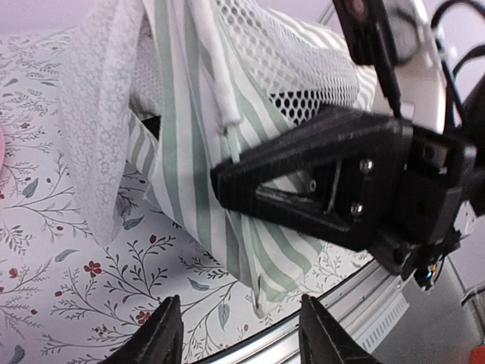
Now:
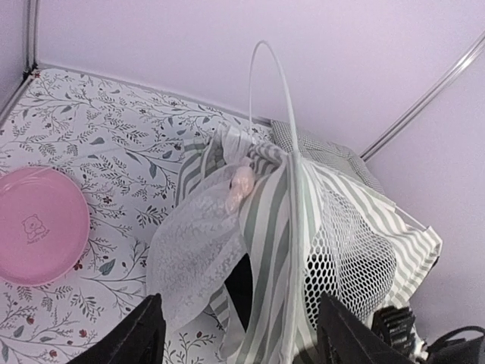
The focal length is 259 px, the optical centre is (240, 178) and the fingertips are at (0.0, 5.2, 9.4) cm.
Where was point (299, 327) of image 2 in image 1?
[240, 88]
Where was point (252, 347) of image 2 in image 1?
[181, 156]
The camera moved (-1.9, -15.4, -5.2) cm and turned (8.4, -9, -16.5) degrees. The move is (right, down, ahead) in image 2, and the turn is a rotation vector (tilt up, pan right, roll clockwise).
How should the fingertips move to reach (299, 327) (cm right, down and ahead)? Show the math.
In image 1: (240, 88)
Lens distortion: too large to triangulate
Depth by eye ~ 20.3 cm
Right of the camera ~ 5.4 cm
Down from the camera ~ 13.5 cm
Offset = (right, down, depth) - fingertips = (5.4, 13.5, 20.3) - (0.0, 5.2, 9.4) = (5.4, 8.3, 10.9) cm
Is that point where the fingertips would close? no
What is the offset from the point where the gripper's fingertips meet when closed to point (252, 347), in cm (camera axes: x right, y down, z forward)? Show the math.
In image 1: (181, 156)
Lens distortion: too large to triangulate
Depth by eye ~ 19.8 cm
Right of the camera ~ 1.1 cm
Down from the camera ~ 15.1 cm
Offset = (right, down, depth) - fingertips = (1.1, 15.1, 19.8) - (0.0, 5.2, 9.4) = (1.1, 9.9, 10.4) cm
Is that point where the fingertips would close? no
